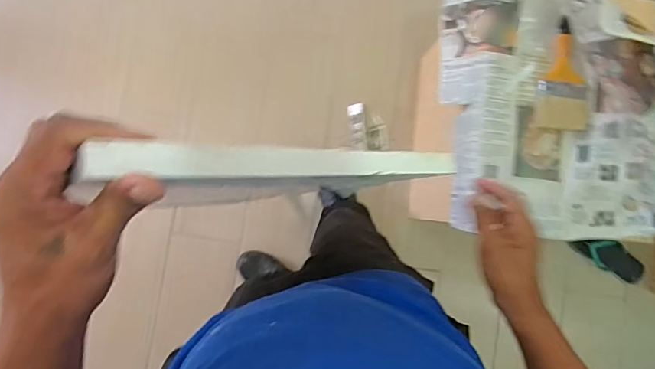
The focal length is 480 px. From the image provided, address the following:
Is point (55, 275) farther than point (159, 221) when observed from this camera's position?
No

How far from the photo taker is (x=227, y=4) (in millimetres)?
1428

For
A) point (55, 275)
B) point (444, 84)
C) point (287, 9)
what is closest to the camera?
point (55, 275)

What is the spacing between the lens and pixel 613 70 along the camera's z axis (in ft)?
2.716

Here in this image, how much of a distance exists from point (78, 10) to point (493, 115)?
1195 mm

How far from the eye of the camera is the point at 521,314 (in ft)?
1.563

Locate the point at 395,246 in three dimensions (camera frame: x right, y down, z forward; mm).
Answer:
(206, 186, 1449)

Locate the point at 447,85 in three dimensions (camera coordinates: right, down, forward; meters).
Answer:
(0.255, -0.210, 1.001)

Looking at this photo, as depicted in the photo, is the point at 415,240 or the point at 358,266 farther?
the point at 415,240

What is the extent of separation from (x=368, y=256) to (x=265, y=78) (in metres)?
0.939

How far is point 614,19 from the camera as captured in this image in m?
0.708

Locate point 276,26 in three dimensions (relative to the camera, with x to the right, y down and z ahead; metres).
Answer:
(-0.153, -0.478, 1.442)

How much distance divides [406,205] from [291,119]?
0.430 meters

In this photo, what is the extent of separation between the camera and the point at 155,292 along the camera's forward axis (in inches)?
53.51

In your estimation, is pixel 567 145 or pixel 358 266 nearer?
pixel 358 266

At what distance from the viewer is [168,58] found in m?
1.409

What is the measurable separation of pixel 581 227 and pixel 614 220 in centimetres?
6.5

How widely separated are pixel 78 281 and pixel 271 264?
1044 millimetres

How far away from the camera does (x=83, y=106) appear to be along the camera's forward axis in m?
1.389

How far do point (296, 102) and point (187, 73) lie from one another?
12.96 inches

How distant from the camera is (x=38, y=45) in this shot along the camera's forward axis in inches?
53.91

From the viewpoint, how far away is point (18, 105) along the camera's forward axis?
4.499 ft

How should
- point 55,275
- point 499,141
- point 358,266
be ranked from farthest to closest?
point 499,141 → point 358,266 → point 55,275
